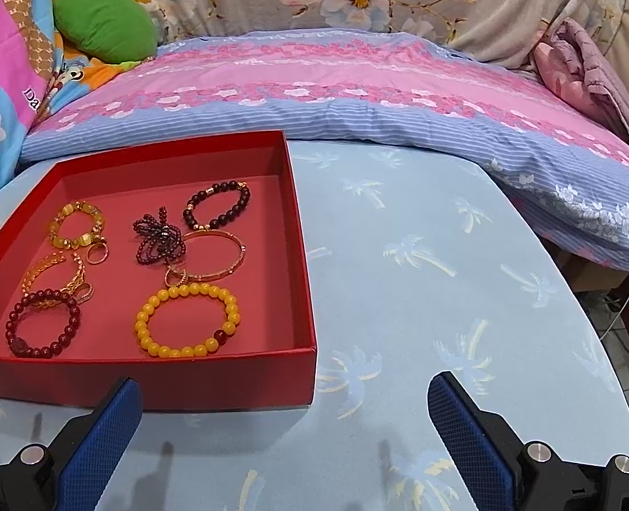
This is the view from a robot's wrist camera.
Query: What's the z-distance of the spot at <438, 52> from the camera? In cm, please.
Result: 93.2 centimeters
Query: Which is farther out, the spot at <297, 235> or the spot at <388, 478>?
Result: the spot at <297, 235>
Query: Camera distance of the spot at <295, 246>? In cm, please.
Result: 21.0 centimeters
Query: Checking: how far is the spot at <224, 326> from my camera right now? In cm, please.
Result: 19.6 centimeters
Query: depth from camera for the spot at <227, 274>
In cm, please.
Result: 23.6 centimeters
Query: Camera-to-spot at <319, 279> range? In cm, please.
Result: 23.7 centimeters
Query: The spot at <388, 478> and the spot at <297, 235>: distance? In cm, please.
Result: 13.4 centimeters
